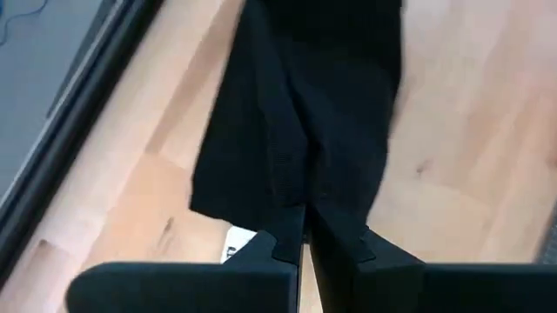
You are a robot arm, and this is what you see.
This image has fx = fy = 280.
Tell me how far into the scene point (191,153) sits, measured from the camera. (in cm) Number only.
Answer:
22.7
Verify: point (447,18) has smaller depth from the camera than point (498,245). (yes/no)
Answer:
No.
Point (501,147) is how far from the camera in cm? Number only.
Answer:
20.4
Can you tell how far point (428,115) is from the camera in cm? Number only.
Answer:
21.3
